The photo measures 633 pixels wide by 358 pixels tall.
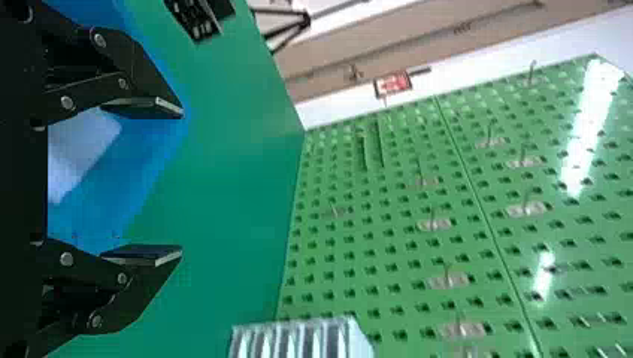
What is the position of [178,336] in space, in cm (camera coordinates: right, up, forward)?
(-19.7, -21.8, 45.2)

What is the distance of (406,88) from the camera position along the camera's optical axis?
4.813ft

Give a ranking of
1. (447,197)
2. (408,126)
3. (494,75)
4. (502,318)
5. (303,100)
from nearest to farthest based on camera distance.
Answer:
(502,318) < (447,197) < (408,126) < (494,75) < (303,100)

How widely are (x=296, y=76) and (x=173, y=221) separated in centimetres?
168.4

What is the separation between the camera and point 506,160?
0.831m

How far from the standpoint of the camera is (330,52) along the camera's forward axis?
2074mm

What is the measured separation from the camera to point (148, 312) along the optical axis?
0.413m

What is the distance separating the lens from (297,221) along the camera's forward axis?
3.044ft

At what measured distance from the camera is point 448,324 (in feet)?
1.967

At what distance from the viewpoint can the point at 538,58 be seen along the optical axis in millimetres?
1290

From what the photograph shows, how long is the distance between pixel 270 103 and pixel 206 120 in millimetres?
390

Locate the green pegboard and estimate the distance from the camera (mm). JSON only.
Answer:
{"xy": [403, 160], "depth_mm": 961}

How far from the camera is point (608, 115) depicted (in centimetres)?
82.2

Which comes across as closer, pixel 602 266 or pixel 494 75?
pixel 602 266

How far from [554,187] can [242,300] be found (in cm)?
72.7

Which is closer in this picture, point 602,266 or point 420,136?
point 602,266

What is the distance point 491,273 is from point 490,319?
9.5 centimetres

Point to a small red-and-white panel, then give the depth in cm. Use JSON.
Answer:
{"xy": [393, 84], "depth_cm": 154.0}

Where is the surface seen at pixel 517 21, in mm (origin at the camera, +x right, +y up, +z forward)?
(990, 798, 1584)
